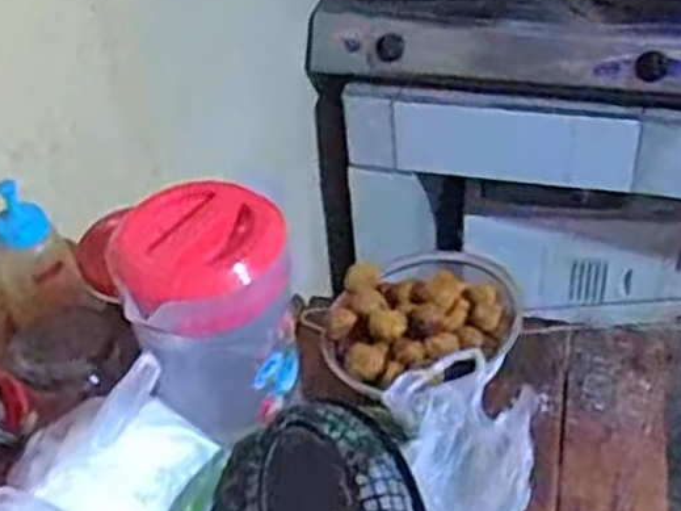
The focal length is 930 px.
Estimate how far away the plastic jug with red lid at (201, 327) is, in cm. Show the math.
Endpoints: (215, 178), (215, 442)
Physical span ≈ 20.5 cm
Span in the image = 442 - 178 = 264 px
Depth = focal length · physical span / span in the image = 930 · 20.5 / 264 = 72.2 cm
